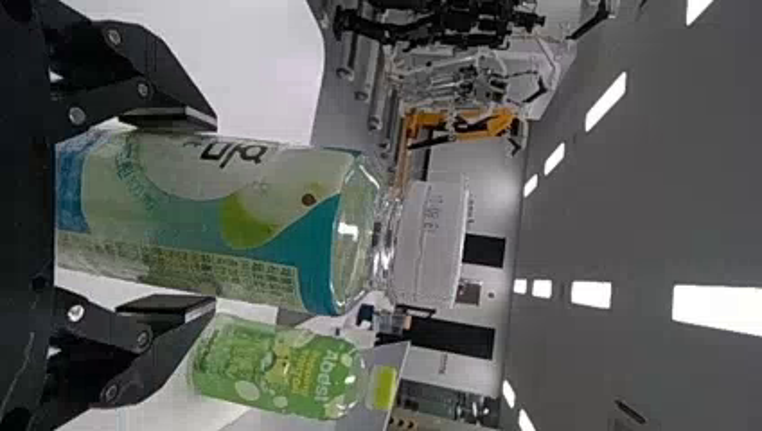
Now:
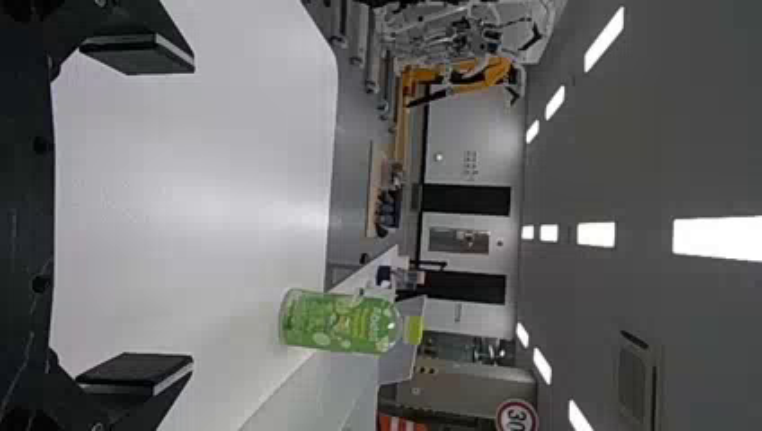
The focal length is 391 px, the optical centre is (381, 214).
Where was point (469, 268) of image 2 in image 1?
[458, 318]
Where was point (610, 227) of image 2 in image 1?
[606, 287]
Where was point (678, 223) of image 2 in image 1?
[679, 289]
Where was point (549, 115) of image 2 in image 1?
[547, 171]
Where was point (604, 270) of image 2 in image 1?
[598, 332]
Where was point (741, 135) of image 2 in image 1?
[745, 203]
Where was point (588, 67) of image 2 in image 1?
[589, 126]
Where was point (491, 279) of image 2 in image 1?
[479, 331]
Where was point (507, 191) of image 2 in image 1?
[502, 242]
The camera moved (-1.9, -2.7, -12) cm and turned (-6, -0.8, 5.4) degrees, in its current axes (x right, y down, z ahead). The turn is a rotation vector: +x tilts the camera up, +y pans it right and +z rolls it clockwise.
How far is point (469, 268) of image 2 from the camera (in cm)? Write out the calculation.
In image 1: (458, 318)
Lens distortion: small
With the camera's turn undone = (458, 318) rotated by (6, 0.8, -5.4) degrees = (469, 268)
Parallax in x = 469 - 469 = 0 px, too small to triangulate
Estimated depth ≈ 968.6 cm
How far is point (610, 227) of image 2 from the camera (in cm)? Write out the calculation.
In image 1: (606, 287)
Lens distortion: small
With the camera's turn undone = (606, 287) rotated by (6, 0.8, -5.4) degrees = (615, 224)
Parallax in x = 615 - 610 = 5 px, too small to triangulate
Estimated depth ≈ 442.8 cm
